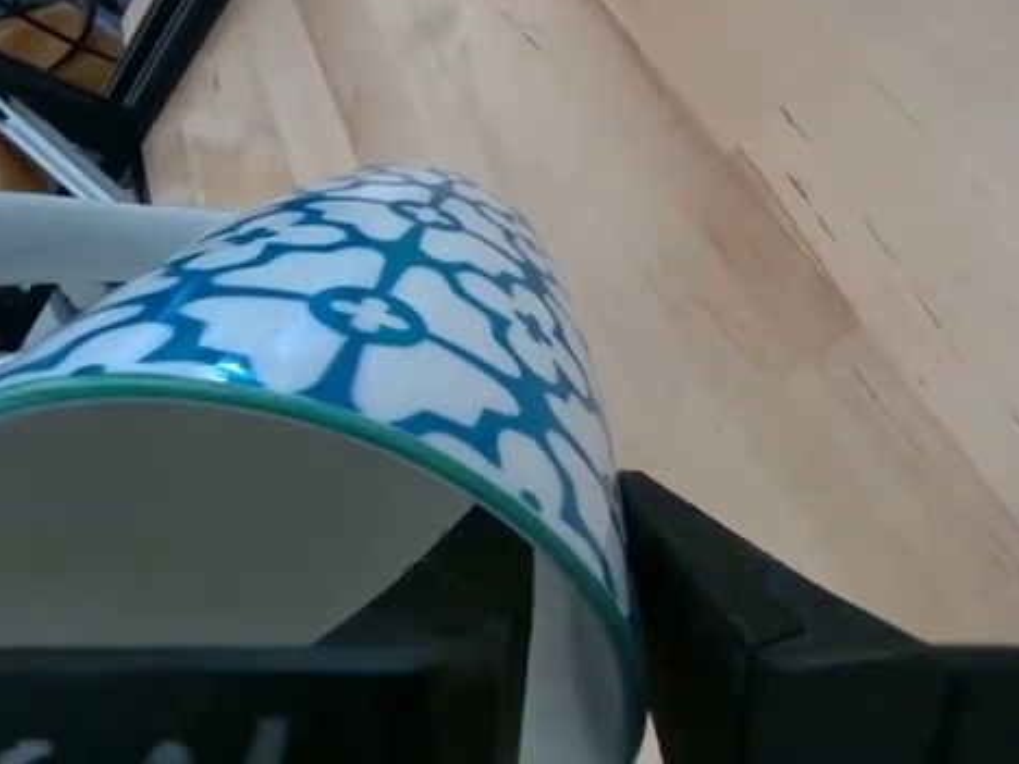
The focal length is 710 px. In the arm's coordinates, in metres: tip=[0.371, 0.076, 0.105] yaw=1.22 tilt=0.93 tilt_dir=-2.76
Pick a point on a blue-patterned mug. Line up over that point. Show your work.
Blue-patterned mug: pixel (197, 473)
Going straight down, the gripper lands at: (579, 496)
Offset right in the picture ~ -0.058 m
Offset up in the picture ~ 0.005 m
Picture right, in the arm's axes = (cos(yaw), sin(yaw)) = (cos(1.22), sin(1.22)) = (0.344, 0.939)
Picture up, in the arm's axes = (-sin(yaw), cos(yaw)) = (-0.939, 0.344)
Move = offset right * picture right + offset up * picture up = -0.058 * (0.344, 0.939) + 0.005 * (-0.939, 0.344) = (-0.025, -0.053) m
Target = tip + move = (0.371, 0.076) + (-0.025, -0.053) = (0.346, 0.023) m
Distance to move = sqrt((-0.025)**2 + (-0.053)**2) = 0.059 m
Lined up already (within 0.02 m)? 0.059 >= 0.02, so no
